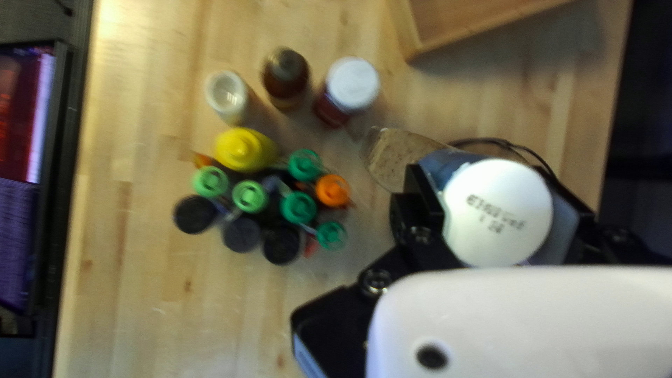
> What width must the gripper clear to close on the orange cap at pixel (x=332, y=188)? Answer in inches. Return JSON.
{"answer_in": 1.4}
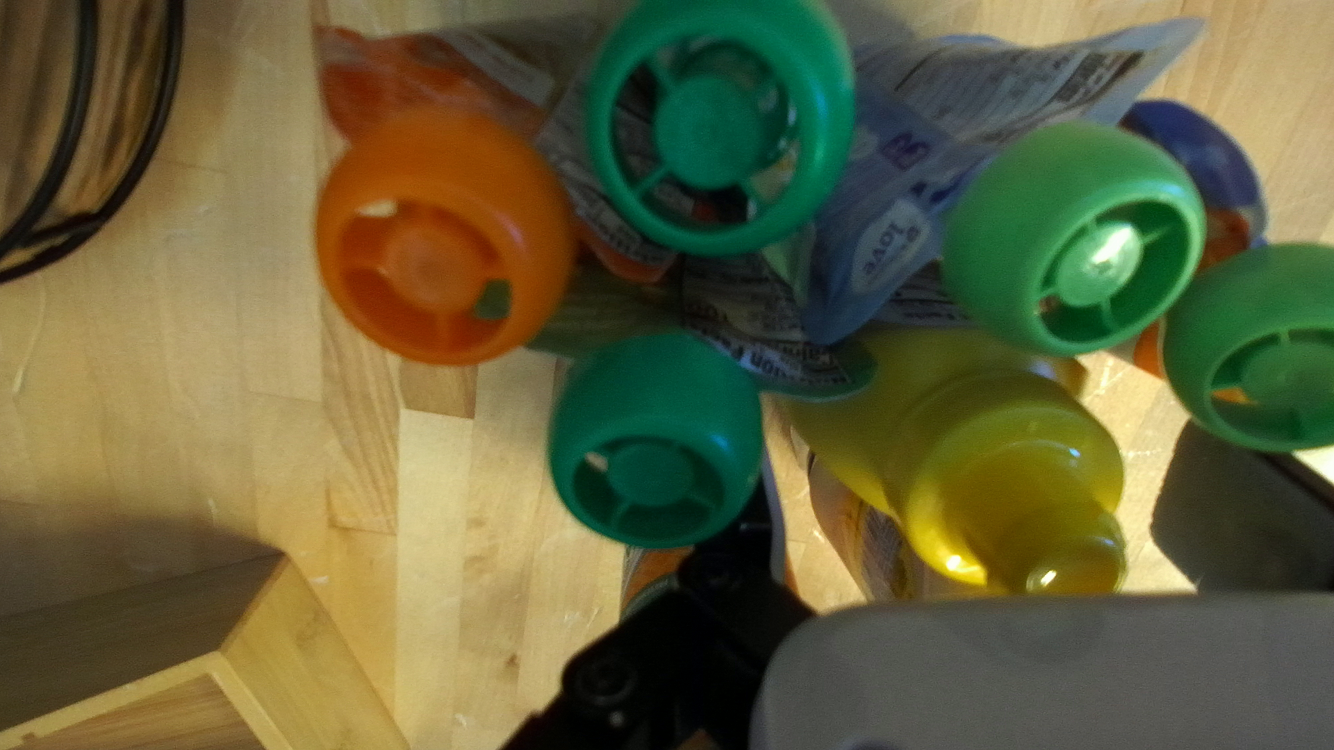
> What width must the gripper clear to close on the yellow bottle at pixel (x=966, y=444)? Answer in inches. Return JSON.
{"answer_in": 2.3}
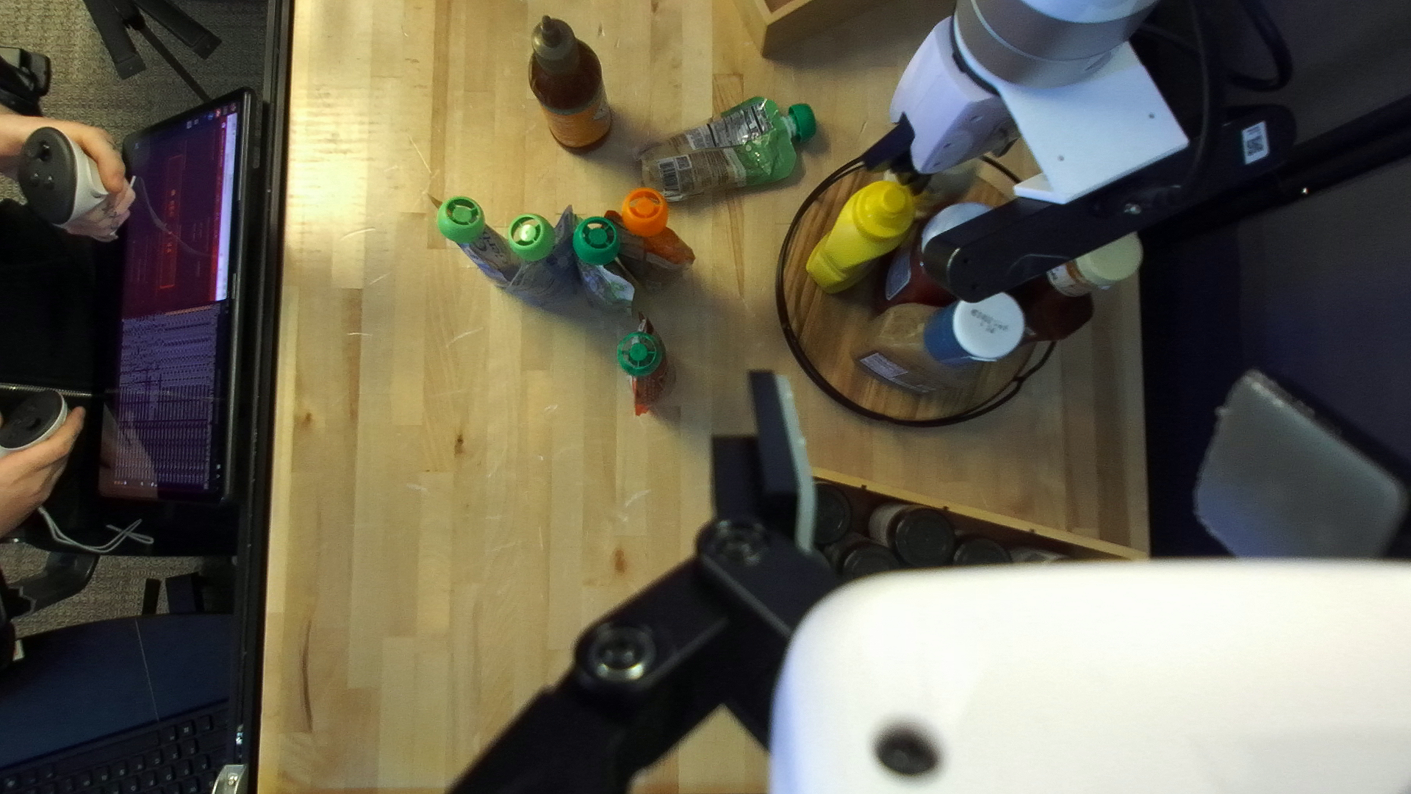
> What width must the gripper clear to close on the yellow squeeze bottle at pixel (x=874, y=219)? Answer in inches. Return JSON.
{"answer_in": 1.7}
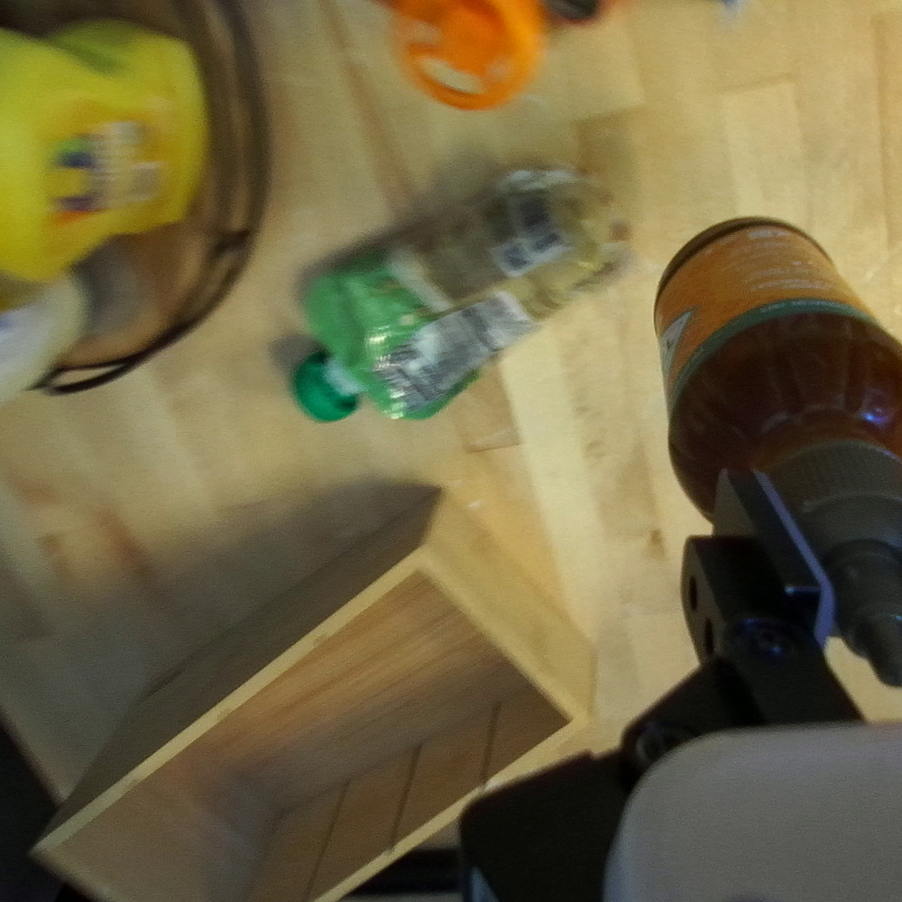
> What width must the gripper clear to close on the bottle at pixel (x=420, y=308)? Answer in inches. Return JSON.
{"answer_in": 2.5}
